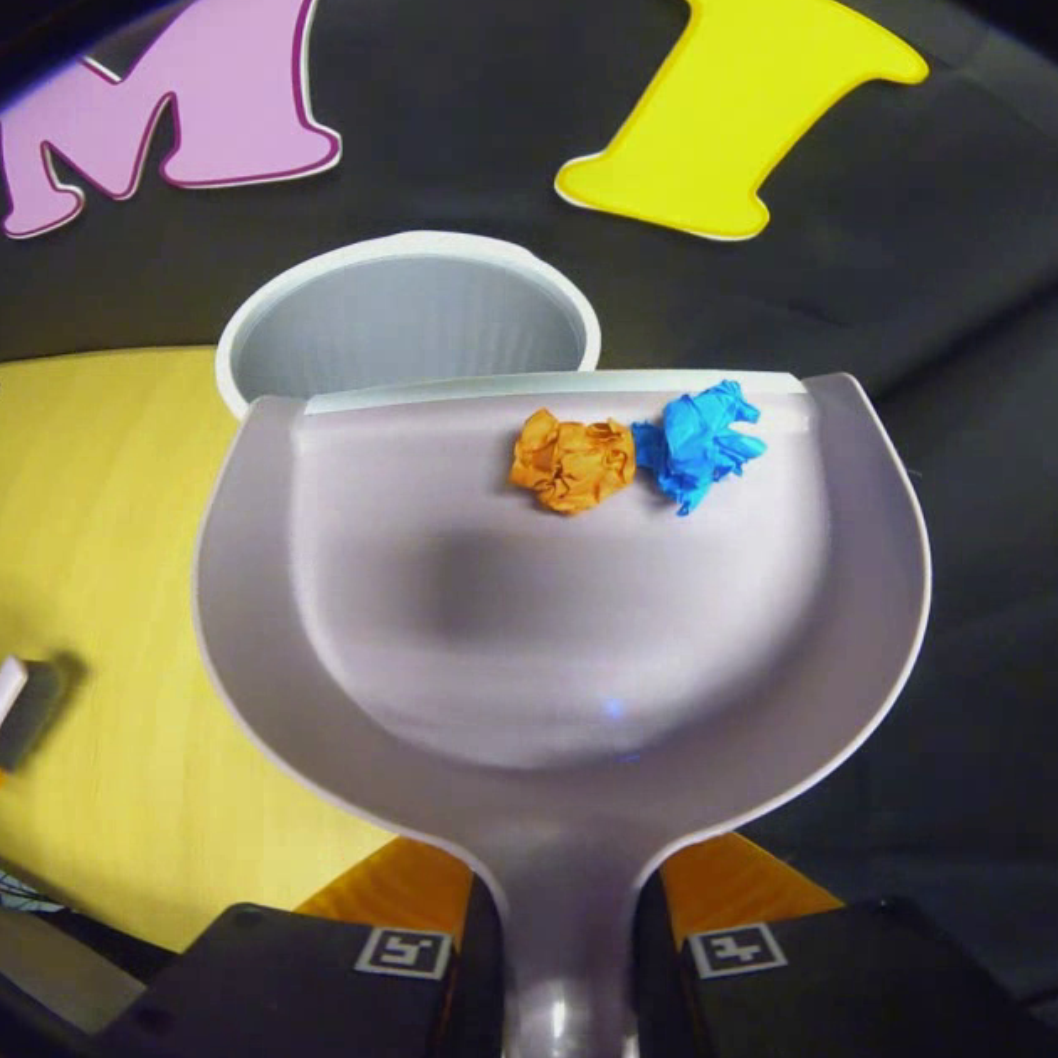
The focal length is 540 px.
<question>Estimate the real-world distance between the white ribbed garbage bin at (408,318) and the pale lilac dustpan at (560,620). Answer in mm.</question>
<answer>319 mm or so.</answer>
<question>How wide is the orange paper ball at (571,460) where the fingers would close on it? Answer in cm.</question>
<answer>Around 4.0 cm across.</answer>
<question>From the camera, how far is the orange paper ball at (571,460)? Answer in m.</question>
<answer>Its depth is about 0.166 m.</answer>
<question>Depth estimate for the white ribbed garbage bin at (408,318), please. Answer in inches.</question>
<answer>About 14.0 in from the camera.</answer>
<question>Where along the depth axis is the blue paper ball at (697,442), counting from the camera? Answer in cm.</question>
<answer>Approximately 16.6 cm.</answer>
